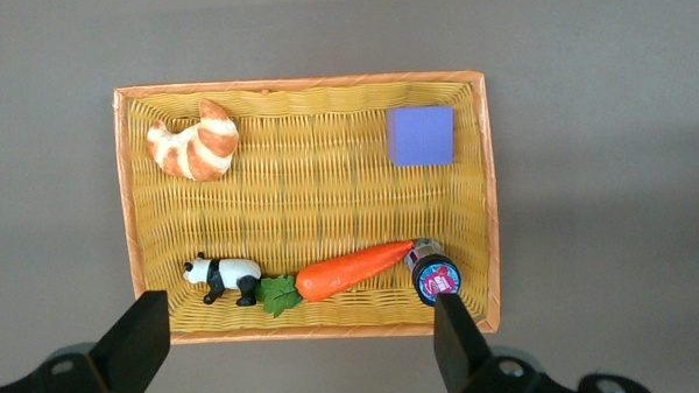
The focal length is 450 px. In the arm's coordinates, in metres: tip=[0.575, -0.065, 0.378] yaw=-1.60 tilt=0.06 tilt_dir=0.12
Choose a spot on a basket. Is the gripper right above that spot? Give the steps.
Basket: pixel (311, 190)
Spot straight below the gripper: (324, 191)
Error right in the image ≈ -0.016 m
Error up in the image ≈ 0.002 m
Image right, in the arm's axes = (cos(yaw), sin(yaw)) = (cos(-1.60), sin(-1.60)) = (-0.029, -1.000)
Image up, in the arm's axes = (-sin(yaw), cos(yaw)) = (1.000, -0.029)
Move = error right × image right + error up × image up = -0.016 × (-0.029, -1.000) + 0.002 × (1.000, -0.029) = (0.002, 0.016) m
New position = tip + move = (0.575, -0.065) + (0.002, 0.016) = (0.577, -0.049) m
Length of the move = √(0.002² + 0.016²) = 0.016 m
Lined up (within 0.02 m)? 0.016 < 0.02, so yes
